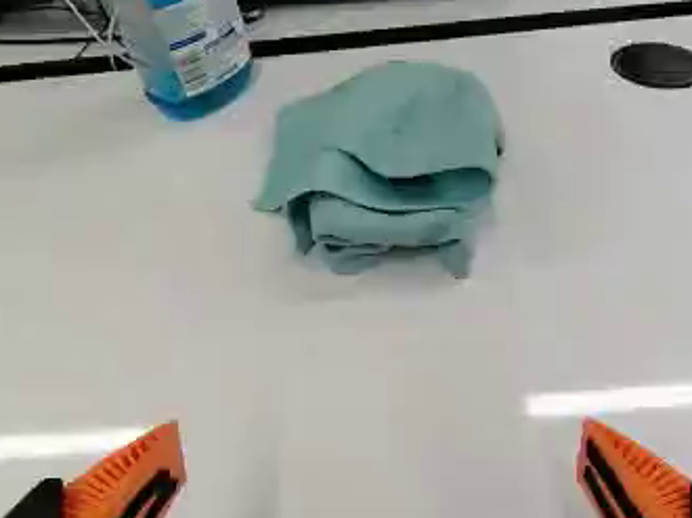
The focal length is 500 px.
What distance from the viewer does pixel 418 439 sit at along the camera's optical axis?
0.262 meters

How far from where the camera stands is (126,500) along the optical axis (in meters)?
0.139

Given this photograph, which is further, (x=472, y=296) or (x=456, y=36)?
(x=456, y=36)

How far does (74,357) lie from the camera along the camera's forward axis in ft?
1.071

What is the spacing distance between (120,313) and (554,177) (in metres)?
0.342

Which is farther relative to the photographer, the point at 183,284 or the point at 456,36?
the point at 456,36

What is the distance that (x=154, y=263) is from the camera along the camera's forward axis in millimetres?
379

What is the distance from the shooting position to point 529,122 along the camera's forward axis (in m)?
0.459

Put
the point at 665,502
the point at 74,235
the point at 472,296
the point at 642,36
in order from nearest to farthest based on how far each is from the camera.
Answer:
the point at 665,502 < the point at 472,296 < the point at 74,235 < the point at 642,36

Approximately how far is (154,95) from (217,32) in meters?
0.083

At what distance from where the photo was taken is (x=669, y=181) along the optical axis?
0.389 meters

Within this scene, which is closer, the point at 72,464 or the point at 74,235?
the point at 72,464

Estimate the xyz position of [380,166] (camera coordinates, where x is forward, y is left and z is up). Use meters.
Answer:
(0.345, -0.024, 0.061)

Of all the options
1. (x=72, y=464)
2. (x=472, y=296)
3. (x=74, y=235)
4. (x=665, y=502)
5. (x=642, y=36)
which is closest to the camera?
(x=665, y=502)

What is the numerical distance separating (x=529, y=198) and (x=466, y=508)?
24.7 cm

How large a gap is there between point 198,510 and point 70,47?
1.904 feet

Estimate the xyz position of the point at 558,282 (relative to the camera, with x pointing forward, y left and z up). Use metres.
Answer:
(0.330, -0.144, -0.016)

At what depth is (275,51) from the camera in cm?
60.0

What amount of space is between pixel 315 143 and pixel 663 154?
28.6 centimetres

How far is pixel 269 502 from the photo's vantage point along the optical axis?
0.248 metres

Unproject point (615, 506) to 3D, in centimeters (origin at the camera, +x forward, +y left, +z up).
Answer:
(13.8, -8.2, -7.5)

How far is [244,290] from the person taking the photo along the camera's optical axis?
0.352 m

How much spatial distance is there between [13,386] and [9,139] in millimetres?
299
